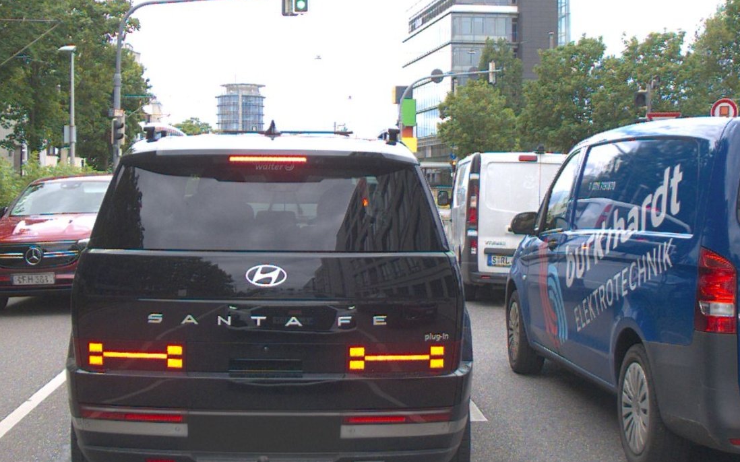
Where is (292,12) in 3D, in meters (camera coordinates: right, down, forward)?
(-1.96, -5.31, 27.42)

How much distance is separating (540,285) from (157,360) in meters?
4.63

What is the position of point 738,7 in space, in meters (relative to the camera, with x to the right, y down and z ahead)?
(20.88, -12.08, 62.34)

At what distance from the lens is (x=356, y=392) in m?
4.46

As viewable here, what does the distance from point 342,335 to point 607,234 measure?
2.83 meters

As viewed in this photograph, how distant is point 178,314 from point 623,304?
3.01 meters

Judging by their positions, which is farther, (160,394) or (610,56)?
(610,56)

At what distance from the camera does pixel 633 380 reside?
630 cm

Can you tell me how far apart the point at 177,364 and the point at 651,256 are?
277 cm

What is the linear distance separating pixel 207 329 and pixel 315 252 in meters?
0.52

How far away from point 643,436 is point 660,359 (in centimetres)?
53

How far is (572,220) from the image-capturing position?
779cm

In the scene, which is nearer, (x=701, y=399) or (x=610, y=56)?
(x=701, y=399)

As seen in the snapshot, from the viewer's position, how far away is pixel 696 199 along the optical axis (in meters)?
5.55

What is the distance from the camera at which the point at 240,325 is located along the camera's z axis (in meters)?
4.32

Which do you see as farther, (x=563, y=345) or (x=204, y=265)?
(x=563, y=345)

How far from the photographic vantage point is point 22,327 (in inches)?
460

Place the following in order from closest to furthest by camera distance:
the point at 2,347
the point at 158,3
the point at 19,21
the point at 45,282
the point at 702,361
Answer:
the point at 702,361
the point at 2,347
the point at 45,282
the point at 158,3
the point at 19,21

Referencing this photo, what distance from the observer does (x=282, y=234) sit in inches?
169

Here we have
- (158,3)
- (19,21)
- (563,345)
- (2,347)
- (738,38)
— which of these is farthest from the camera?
(738,38)

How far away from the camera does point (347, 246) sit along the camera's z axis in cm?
437

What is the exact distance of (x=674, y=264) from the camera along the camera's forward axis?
5628 millimetres

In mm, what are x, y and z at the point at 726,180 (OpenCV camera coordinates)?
(1670, -230, 5202)
